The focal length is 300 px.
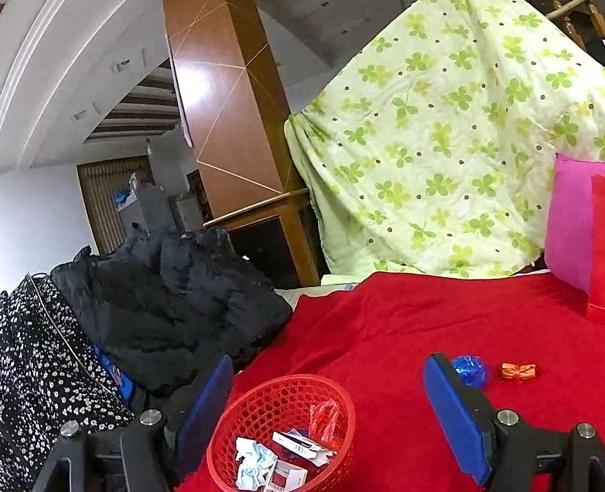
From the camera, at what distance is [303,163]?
4.247 feet

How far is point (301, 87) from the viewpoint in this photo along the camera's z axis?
4.19 meters

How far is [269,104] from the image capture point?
1.23 meters

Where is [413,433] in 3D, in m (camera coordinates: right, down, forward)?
(0.184, 0.313, 0.410)

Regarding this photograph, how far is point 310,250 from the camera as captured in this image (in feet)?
4.13

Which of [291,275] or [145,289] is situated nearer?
[145,289]

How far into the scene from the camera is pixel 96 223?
3842mm

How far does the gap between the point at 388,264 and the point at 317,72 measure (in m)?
4.00

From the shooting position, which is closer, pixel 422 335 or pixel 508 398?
pixel 508 398

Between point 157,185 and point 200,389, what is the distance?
509.8 cm

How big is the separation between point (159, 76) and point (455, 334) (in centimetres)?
383.5

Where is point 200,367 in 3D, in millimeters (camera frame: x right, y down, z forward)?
(-237, 269, 616)

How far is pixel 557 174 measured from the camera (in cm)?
64.8

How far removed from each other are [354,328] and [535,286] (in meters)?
0.57

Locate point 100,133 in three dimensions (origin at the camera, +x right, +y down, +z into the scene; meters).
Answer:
(-2.909, -1.680, 3.403)

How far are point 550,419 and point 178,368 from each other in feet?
2.38

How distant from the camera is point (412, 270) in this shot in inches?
40.58

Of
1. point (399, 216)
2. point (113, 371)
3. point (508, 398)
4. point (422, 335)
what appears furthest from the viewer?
point (399, 216)

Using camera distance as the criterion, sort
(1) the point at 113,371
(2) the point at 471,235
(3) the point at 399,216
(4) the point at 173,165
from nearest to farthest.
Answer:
(1) the point at 113,371 → (2) the point at 471,235 → (3) the point at 399,216 → (4) the point at 173,165

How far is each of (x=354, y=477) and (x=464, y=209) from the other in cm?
102.7

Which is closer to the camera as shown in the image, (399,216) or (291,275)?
(399,216)

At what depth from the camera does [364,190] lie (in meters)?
1.20

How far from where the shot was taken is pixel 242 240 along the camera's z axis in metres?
1.30
